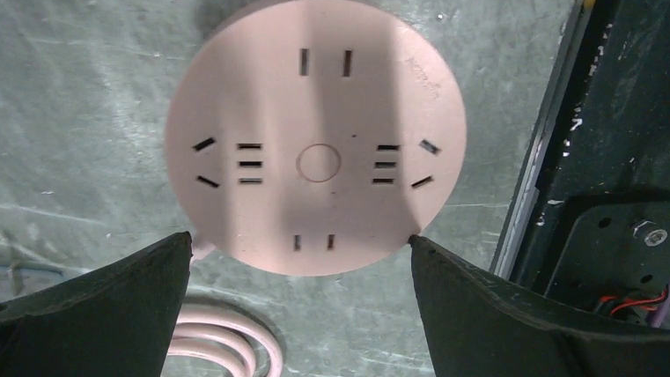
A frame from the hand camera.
Prompt: Can I get the width of the round pink socket puck located at (317, 122) in cm? Number only.
Response: 9.7

